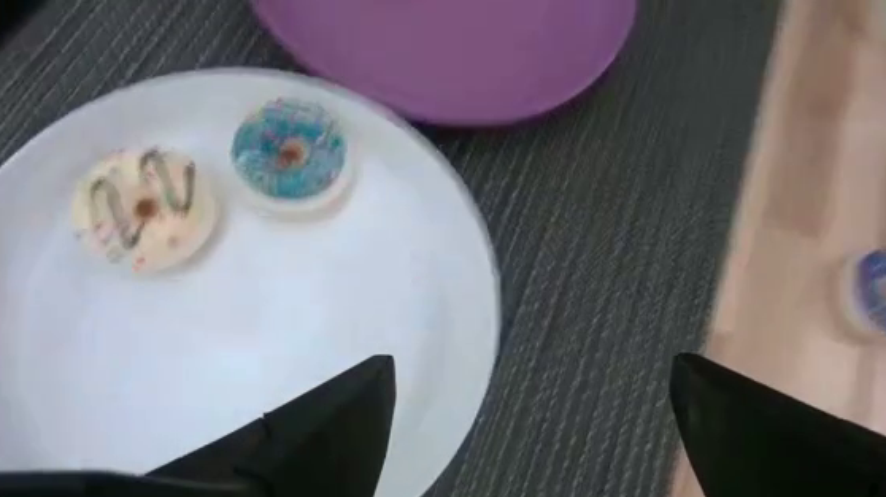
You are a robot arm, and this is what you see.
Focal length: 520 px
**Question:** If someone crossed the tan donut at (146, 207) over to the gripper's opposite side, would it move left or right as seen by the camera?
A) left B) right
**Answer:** B)

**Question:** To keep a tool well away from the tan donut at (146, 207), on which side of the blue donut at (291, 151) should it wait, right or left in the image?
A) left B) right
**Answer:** B)

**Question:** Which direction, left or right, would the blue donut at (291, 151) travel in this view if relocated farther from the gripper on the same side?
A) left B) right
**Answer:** A)

